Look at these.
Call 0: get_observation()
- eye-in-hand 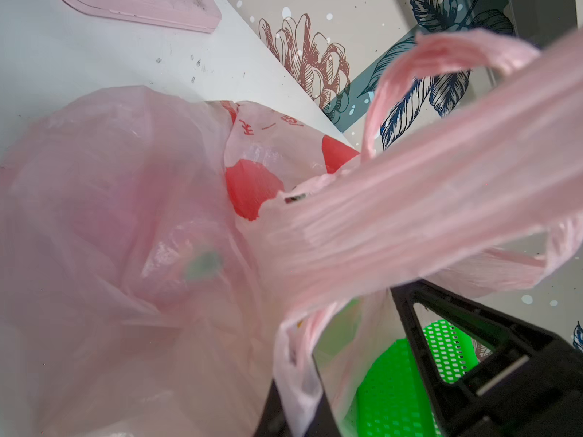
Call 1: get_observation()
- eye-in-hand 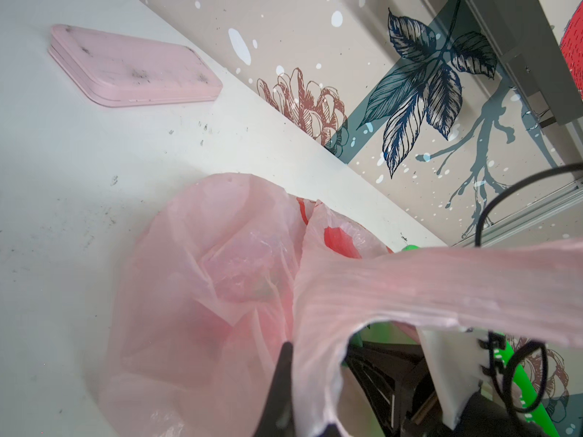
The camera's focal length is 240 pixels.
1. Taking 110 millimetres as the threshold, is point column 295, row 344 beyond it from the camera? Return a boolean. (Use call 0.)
false
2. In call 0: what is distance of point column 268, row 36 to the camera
about 500 millimetres
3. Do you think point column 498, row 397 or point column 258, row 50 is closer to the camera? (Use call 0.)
point column 498, row 397
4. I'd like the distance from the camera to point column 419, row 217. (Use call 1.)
about 827 millimetres
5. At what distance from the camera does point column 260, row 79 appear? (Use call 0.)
about 433 millimetres
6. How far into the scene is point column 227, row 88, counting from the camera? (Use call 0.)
about 350 millimetres
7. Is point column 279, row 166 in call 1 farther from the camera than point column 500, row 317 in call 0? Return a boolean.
true
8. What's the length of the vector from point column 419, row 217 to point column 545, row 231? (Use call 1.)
about 347 millimetres
